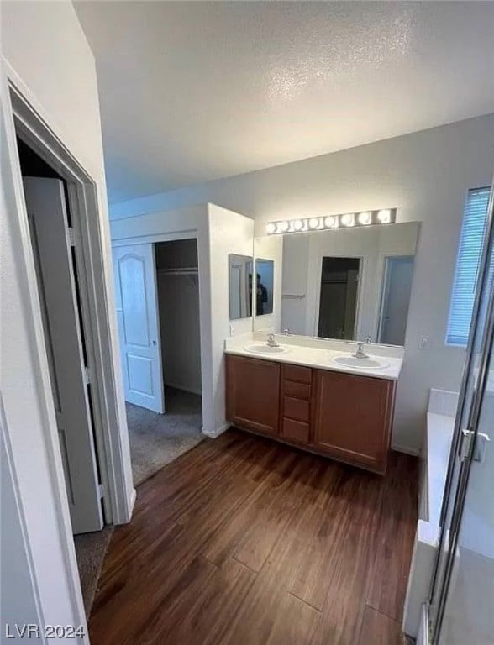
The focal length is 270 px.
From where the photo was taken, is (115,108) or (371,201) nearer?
(115,108)

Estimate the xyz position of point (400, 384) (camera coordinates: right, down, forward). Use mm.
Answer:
(1409, 567, 2494)

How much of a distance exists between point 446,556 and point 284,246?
261 cm

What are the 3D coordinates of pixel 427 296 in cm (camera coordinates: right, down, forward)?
(154, -23, 232)

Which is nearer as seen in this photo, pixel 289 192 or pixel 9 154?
pixel 9 154

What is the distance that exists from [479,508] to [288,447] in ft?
6.00

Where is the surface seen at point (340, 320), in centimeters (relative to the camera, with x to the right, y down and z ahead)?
(95, -2, 274)

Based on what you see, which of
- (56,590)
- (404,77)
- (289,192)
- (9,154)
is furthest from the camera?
(289,192)

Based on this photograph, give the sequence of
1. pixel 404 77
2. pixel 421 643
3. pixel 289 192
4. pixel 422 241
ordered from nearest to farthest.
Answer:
1. pixel 421 643
2. pixel 404 77
3. pixel 422 241
4. pixel 289 192

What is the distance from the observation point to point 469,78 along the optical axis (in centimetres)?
161

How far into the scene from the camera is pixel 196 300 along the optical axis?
3.73 metres

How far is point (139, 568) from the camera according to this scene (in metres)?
1.50

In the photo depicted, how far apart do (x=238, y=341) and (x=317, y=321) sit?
0.88 m

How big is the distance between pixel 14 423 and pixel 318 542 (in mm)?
1808

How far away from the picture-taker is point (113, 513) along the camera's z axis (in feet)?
5.79

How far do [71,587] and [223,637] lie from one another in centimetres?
76

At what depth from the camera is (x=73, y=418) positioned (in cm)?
158

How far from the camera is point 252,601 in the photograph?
1.34m

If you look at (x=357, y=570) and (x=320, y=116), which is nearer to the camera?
(x=357, y=570)

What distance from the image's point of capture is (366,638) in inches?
48.0

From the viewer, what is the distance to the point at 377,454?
2.17m

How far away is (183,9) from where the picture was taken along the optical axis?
48.0 inches

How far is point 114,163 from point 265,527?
11.4ft
